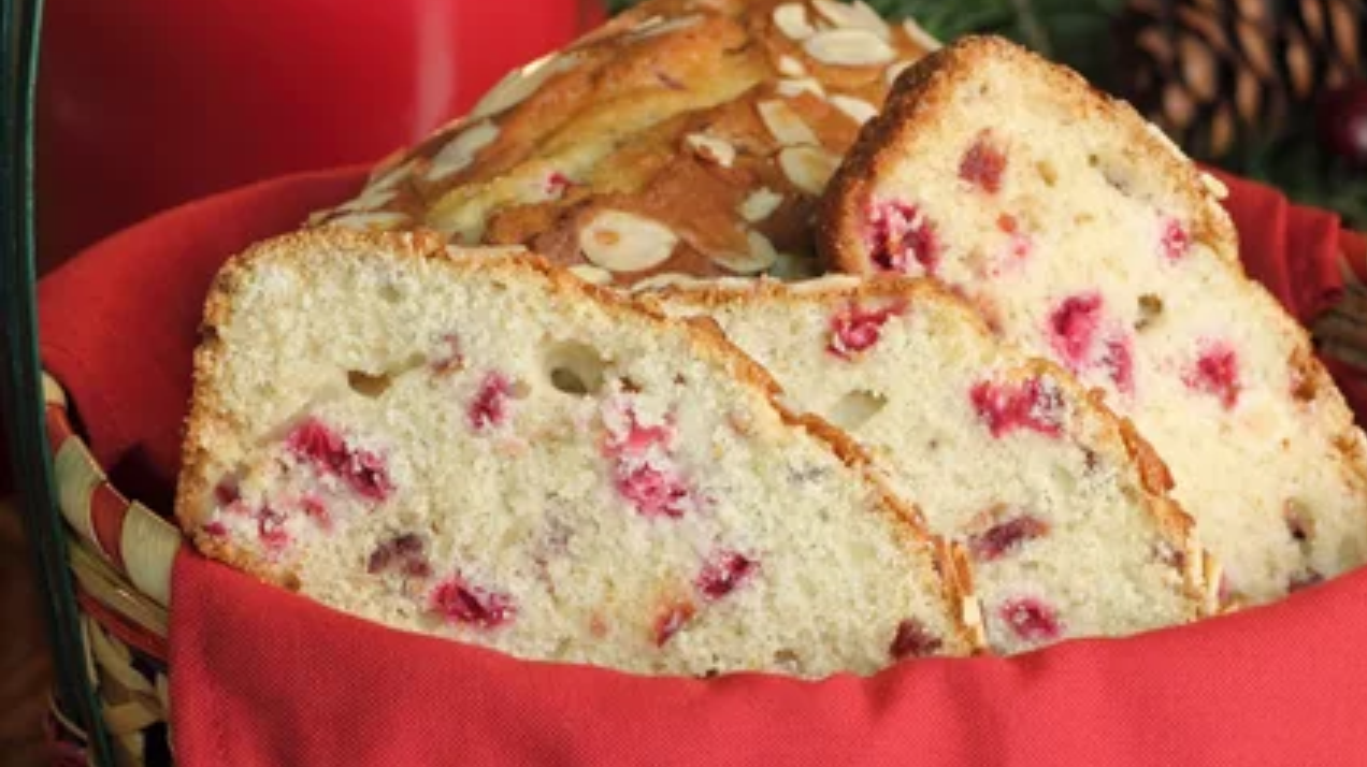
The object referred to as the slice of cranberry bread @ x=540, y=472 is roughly 10.9 cm long.
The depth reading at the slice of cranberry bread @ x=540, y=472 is 56.0 cm.
